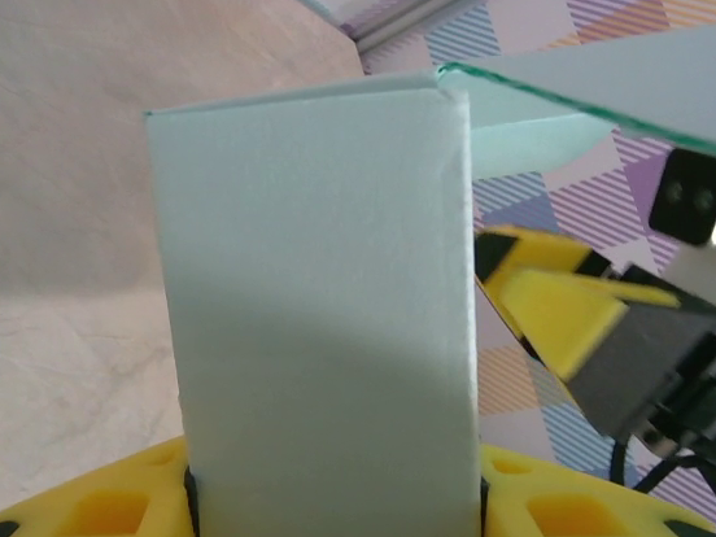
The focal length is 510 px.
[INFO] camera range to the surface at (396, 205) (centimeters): 6.2
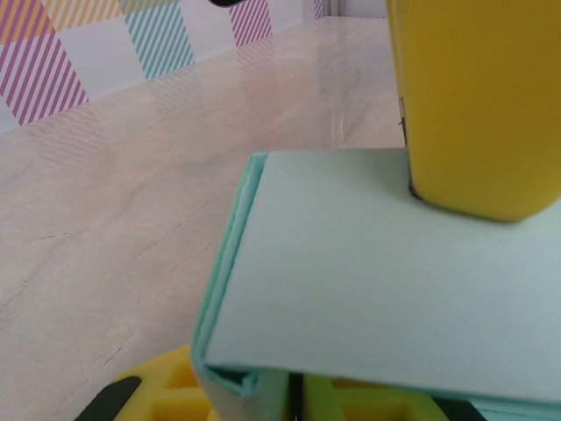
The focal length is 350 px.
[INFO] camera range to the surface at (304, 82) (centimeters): 38.7
